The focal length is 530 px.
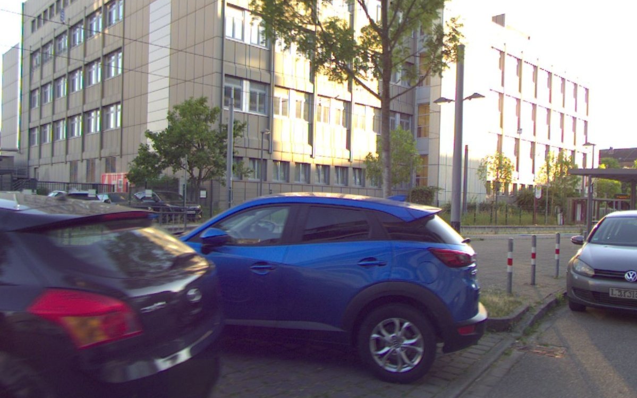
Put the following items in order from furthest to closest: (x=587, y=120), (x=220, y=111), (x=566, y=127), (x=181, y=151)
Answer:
(x=587, y=120), (x=566, y=127), (x=220, y=111), (x=181, y=151)

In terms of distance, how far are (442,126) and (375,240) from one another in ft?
150

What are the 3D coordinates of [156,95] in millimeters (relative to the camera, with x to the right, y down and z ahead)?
(-12776, -7785, 40666)

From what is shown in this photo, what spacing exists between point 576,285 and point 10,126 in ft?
259

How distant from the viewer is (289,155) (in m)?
39.3

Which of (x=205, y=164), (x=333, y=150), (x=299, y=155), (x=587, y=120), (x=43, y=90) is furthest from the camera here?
(x=587, y=120)

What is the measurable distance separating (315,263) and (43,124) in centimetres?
6644

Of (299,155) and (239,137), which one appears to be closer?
(239,137)

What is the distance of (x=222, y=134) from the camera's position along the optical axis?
3043cm

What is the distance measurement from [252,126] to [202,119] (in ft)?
18.1

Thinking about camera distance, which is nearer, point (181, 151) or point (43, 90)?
point (181, 151)

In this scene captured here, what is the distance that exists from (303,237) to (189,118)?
2798 cm

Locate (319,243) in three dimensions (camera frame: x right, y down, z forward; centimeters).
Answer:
(0, 38, 465)

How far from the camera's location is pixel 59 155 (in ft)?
183

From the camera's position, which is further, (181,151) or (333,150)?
(333,150)

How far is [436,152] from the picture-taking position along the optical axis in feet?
160

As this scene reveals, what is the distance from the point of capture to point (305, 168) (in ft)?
135

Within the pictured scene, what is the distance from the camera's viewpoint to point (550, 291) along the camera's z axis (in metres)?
8.72

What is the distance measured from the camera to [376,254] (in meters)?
4.52

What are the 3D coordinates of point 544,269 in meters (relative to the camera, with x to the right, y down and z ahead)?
(4.69, 1.42, 11.45)

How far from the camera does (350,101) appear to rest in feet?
145

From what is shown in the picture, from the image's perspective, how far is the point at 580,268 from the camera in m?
7.79

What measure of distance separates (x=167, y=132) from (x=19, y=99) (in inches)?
1905
